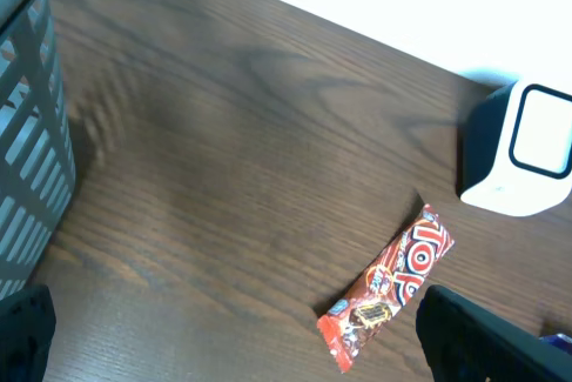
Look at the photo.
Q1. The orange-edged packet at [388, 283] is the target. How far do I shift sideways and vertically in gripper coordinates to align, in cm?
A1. right 14.1, then down 17.4

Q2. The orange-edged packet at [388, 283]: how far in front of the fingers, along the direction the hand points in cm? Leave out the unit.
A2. 19.8

